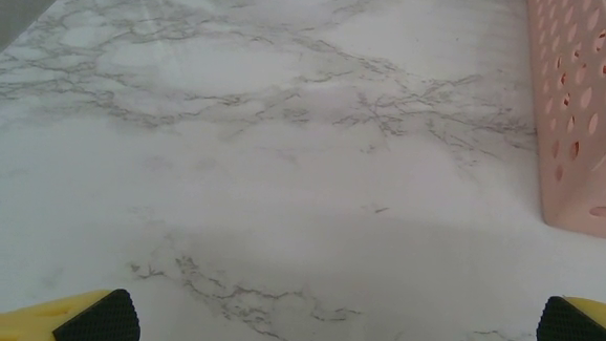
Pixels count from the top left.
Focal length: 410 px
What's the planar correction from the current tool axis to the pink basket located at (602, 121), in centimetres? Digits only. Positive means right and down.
9.3, -2.3
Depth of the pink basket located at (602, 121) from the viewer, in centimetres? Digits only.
14.4
